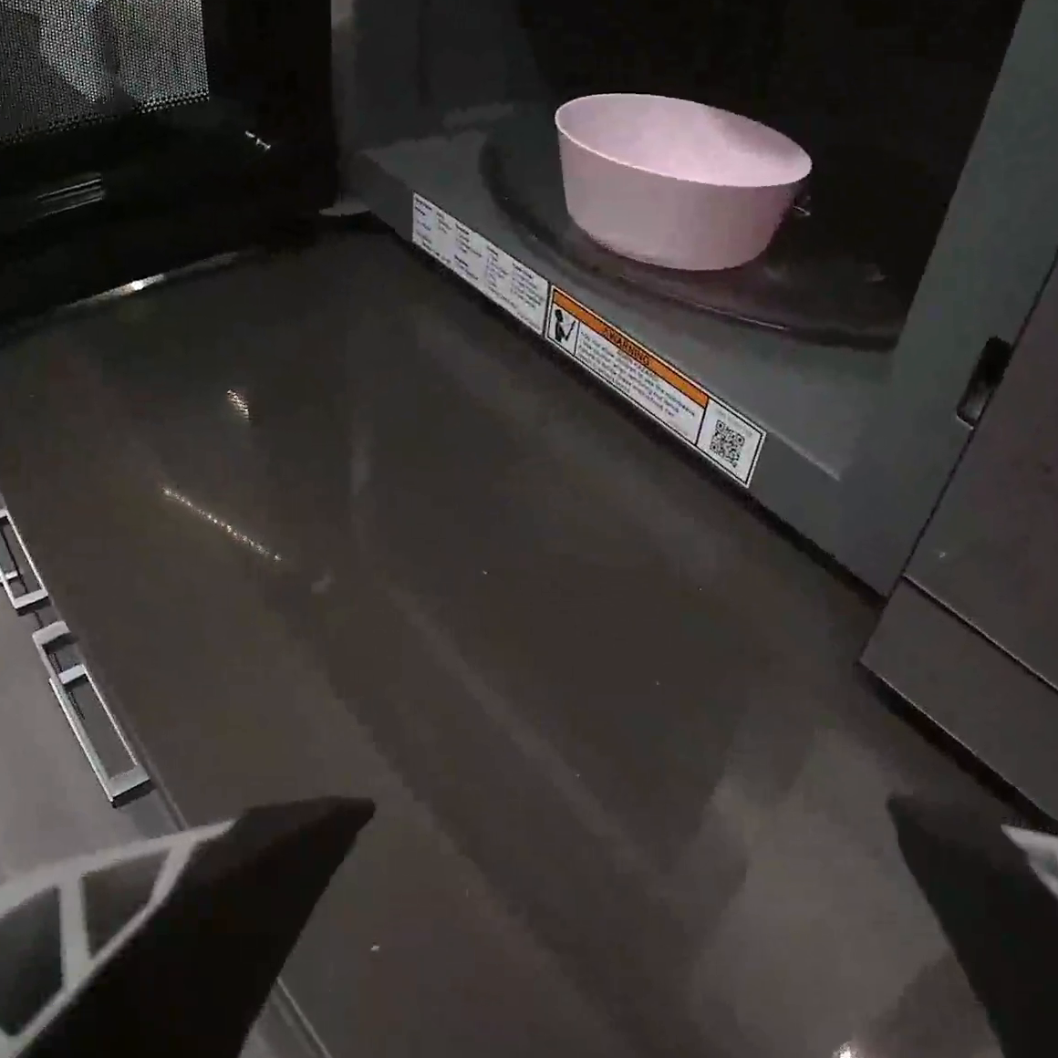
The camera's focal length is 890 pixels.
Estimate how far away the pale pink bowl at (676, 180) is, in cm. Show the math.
Physical span ≈ 10.2 cm
Edge pixels: (560, 157), (788, 210)
Span in the image = sqrt((788 - 560)^2 + (210 - 157)^2) = 234 px
Depth = focal length * physical span / span in the image = 890 * 10.2 / 234 = 38.8 cm
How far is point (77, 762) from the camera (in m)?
1.17
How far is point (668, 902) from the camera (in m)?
0.25
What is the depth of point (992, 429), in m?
0.23
